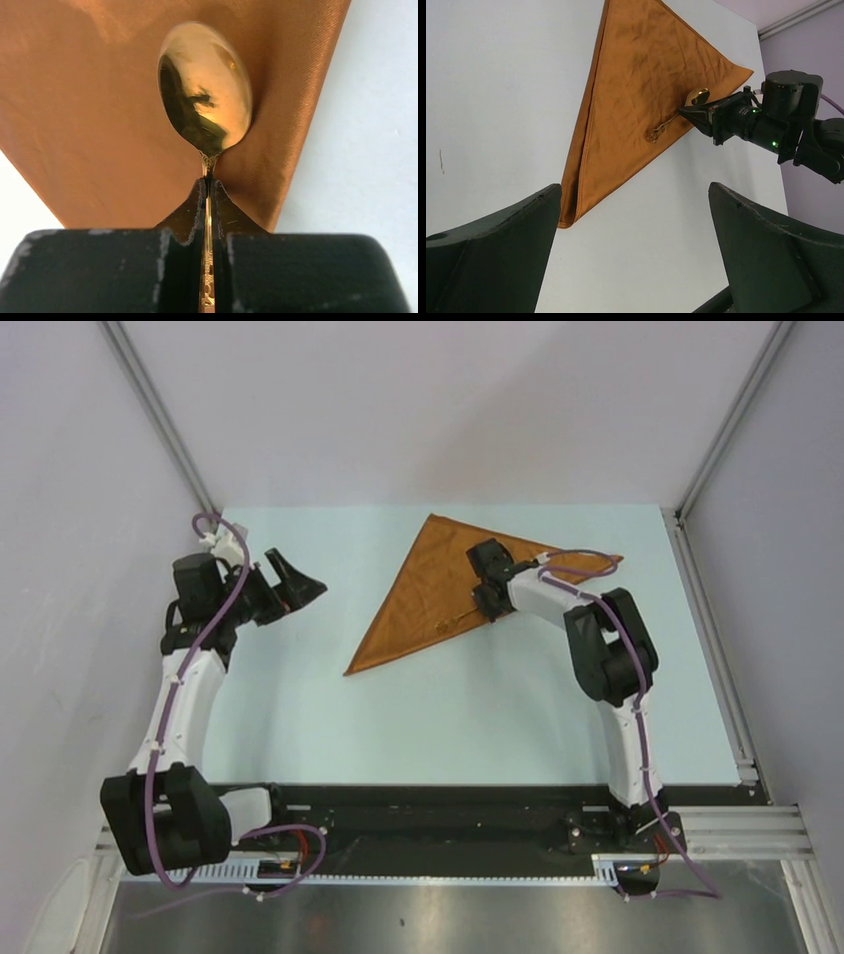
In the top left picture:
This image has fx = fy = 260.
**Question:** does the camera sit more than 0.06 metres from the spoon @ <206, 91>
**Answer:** Yep.

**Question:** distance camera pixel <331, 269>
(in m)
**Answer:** 0.031 metres.

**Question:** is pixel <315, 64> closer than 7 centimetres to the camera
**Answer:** Nope.

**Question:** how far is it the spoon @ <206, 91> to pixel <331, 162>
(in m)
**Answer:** 0.066 metres.

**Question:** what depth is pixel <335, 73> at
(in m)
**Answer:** 0.101 metres.

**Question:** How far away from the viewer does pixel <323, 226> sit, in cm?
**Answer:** 13.4 centimetres.

